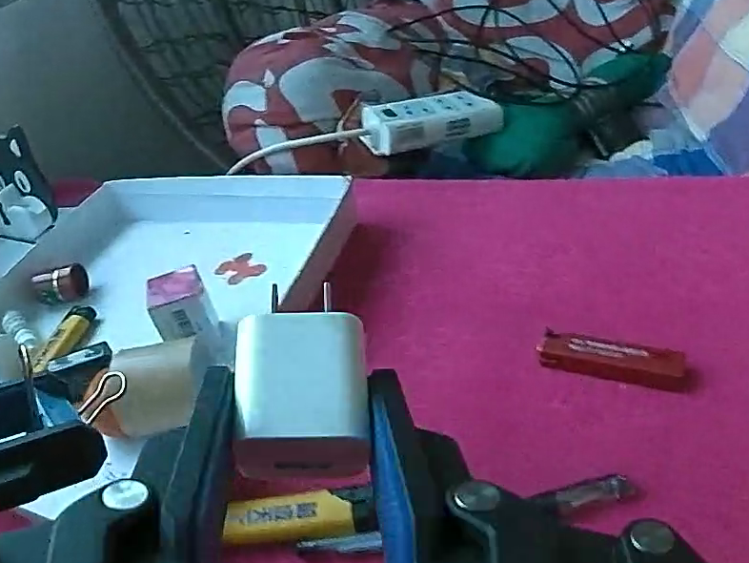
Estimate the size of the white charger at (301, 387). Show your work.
Actual size ≈ 3.4 cm
Edges: (301, 312), (301, 478)
Size in pixels = 478 - 312 = 166 px
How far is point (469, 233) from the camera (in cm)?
39.5
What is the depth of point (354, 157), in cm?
53.6
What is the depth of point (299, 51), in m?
0.584
